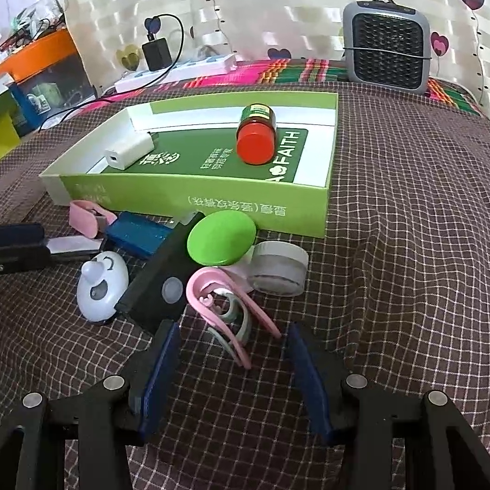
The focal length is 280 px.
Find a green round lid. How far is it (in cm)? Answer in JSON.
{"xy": [222, 238], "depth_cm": 13.0}
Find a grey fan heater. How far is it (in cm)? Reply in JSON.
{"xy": [386, 37], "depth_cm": 23.3}
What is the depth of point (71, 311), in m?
0.153
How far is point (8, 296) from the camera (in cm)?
17.0
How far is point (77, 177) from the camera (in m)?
0.188
